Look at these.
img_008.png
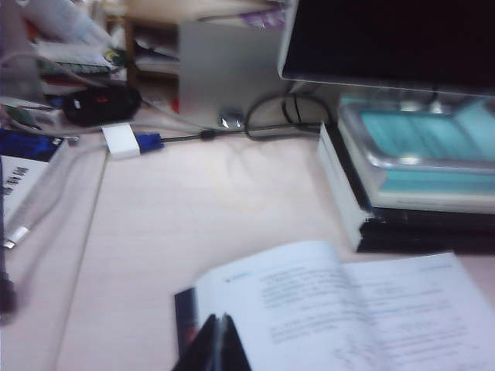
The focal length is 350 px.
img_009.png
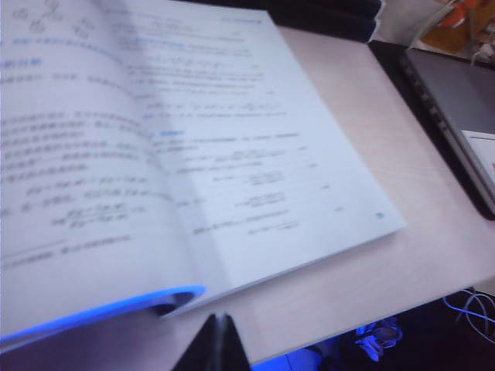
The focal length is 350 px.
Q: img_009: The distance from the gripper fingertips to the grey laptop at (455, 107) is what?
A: 40.7 centimeters
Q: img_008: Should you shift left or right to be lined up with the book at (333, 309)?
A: right
